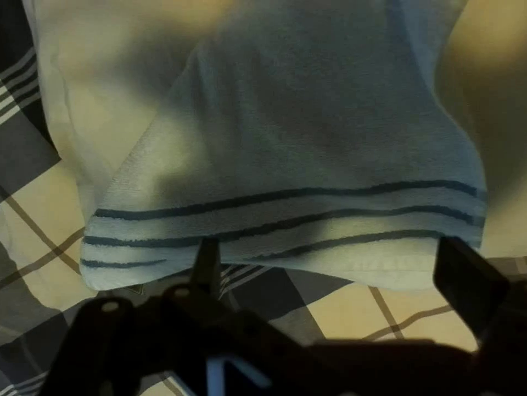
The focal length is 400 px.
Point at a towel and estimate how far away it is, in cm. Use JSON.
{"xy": [304, 160], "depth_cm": 29.2}
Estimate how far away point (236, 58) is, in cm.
27.6
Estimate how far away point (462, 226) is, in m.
0.30
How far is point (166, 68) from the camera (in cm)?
30.1
